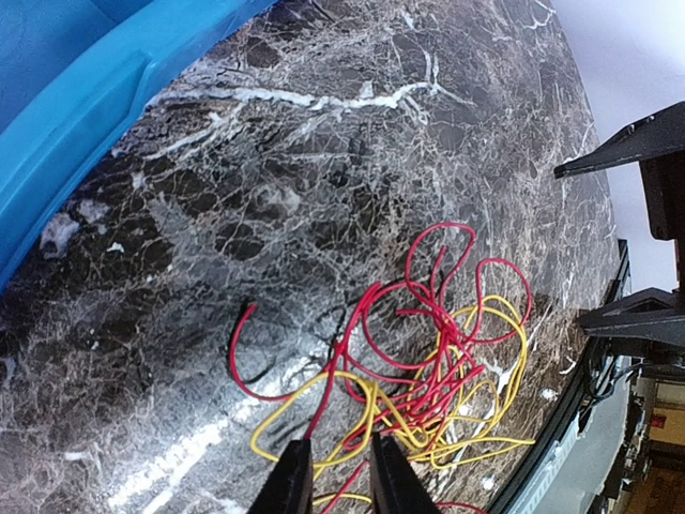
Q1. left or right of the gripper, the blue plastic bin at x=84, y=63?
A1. left

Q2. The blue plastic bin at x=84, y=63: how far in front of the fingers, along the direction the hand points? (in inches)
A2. 0.4 inches

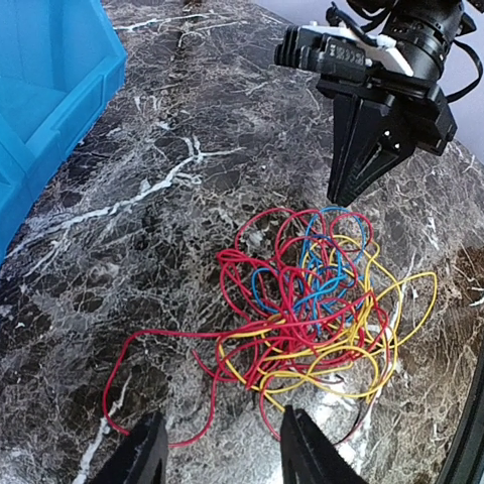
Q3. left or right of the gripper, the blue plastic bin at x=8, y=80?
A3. left

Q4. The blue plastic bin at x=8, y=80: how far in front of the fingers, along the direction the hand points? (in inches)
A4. 10.7 inches

